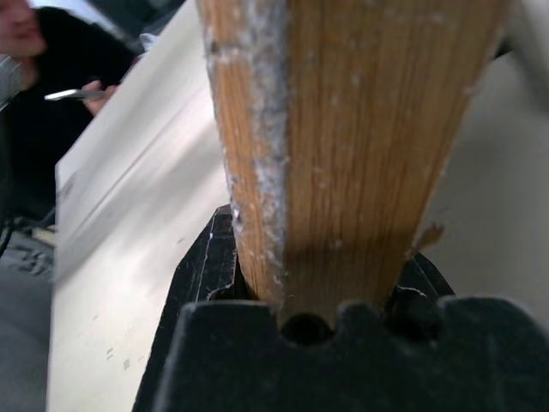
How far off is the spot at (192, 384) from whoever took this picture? 4.7 centimeters
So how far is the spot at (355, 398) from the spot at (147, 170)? 30.2 centimeters
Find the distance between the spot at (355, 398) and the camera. 4.8 centimeters
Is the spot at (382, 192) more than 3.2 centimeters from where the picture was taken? Yes
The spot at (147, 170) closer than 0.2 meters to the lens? No
